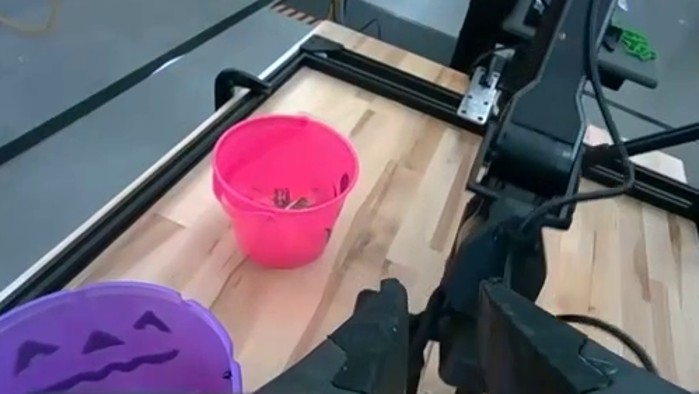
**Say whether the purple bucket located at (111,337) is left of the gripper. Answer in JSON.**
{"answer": true}

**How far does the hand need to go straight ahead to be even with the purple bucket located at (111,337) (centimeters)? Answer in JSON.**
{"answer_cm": 19.5}

